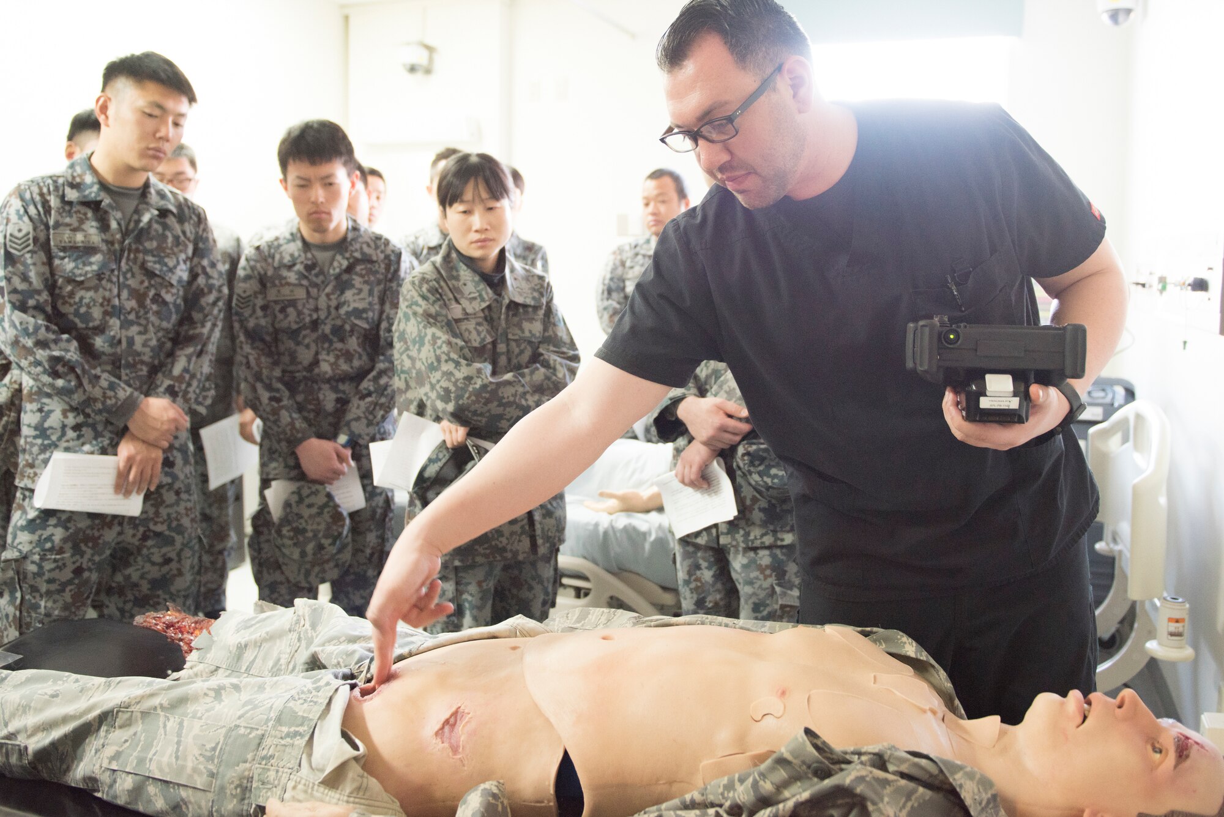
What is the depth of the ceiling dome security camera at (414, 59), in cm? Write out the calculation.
Opposite edges: (398, 50), (436, 50)
True span: about 23.4 cm
Span in pixels = 436 - 398 = 38 px
Focal length: about 870 px
Depth = focal length * true span / span in pixels = 870 * 23.4 / 38 = 535.7 cm
